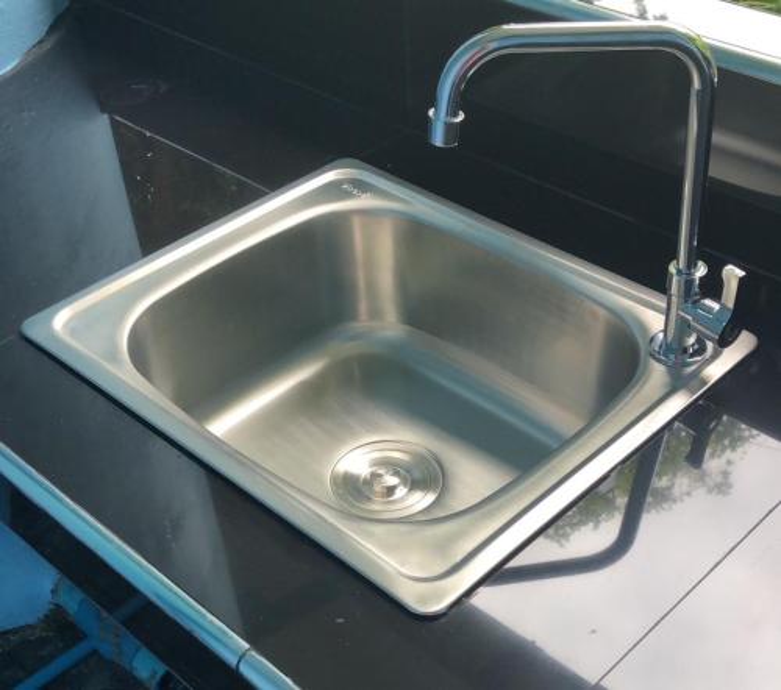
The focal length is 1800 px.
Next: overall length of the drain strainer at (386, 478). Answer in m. 0.108 meters.
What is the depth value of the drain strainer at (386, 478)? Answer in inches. 70.1 inches.
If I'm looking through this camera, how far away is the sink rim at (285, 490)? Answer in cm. 153.4 centimeters.
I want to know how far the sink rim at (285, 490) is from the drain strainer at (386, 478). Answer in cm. 26.2 centimeters.
